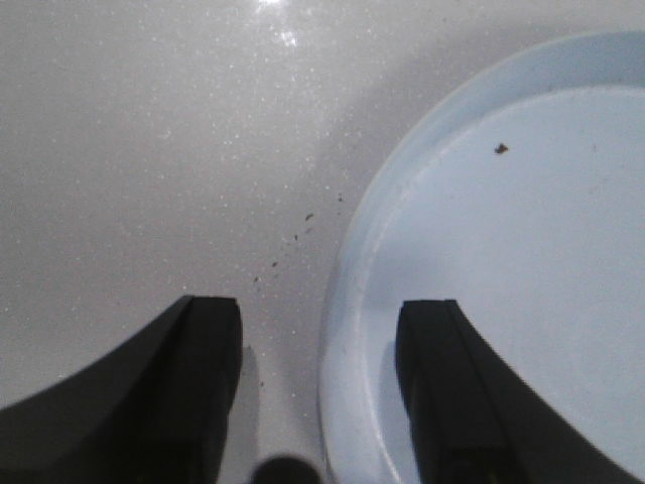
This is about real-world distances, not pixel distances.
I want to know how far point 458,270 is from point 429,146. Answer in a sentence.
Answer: Point 458,270 and point 429,146 sit about 1.5 in from each other.
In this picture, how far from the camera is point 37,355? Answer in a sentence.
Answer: The range from the camera to point 37,355 is 5.7 in.
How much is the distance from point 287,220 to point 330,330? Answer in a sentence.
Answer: Point 330,330 lies at a distance from point 287,220 of about 1.4 in.
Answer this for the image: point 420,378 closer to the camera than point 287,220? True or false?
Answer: True
